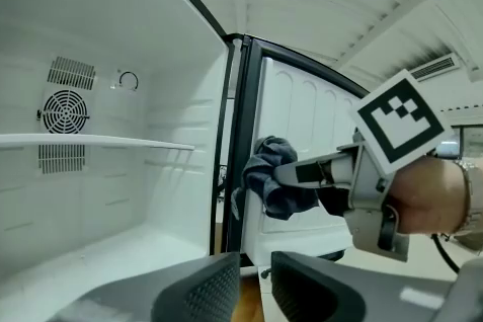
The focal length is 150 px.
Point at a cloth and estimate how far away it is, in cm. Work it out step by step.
Pixel: (282, 200)
Opposite edges: (252, 155), (282, 219)
Apparent span = sqrt((282 - 252)**2 + (219 - 155)**2) = 71 px
Physical span ~ 10.3 cm
Depth = focal length * physical span / apparent span = 150 * 10.3 / 71 = 21.8 cm
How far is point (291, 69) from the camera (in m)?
0.264
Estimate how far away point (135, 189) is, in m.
0.316
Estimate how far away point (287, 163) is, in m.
0.203
